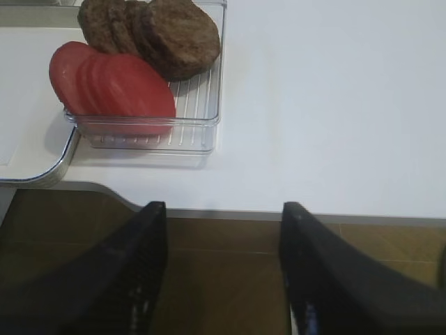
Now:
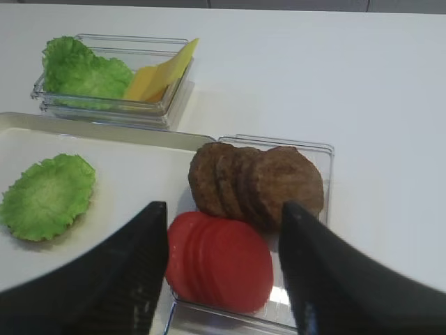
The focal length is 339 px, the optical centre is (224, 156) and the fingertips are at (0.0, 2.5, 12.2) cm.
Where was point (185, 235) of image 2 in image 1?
[77, 61]
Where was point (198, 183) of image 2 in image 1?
[88, 20]
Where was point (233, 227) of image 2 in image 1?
[129, 60]
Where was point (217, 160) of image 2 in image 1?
[109, 6]
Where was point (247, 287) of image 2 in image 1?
[148, 107]
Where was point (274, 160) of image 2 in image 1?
[169, 4]
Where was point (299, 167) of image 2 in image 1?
[194, 16]
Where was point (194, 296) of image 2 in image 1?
[92, 112]
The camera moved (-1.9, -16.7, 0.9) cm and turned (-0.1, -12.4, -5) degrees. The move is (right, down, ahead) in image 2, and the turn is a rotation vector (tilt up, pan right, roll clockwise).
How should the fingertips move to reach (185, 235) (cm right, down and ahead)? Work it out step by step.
In image 1: (77, 61)
Lens distortion: small
Without the rotation = (77, 61) rotated by (0.1, 12.4, 5) degrees = (166, 58)
Disparity in y = 58 − 235 = -177 px
Pixels from centre = 58 − 156 = -98 px
Depth = (focal length × move down − pixels from centre × move ahead) / disparity = (339 × (-16.7) − (-98) × 0.9) / (-177) = (-5661.3 − (-88.2)) / (-177) = -5573.1 / (-177) = 31.5 cm
Right of the camera = (x − centre x) × depth / focal length = (185 − 224) × 31.5 / 339 = -3.6 cm
Down from the camera = (y − centre y) × depth / focal length = (235 − 156) × 31.5 / 339 = 7.3 cm
Offset = (right, down, depth) − fingertips = (-3.6, 7.3, 31.5) − (0.0, 2.5, 12.2) = (-3.6, 4.8, 19.3) cm
If I closed now, would that point be between the fingertips? no
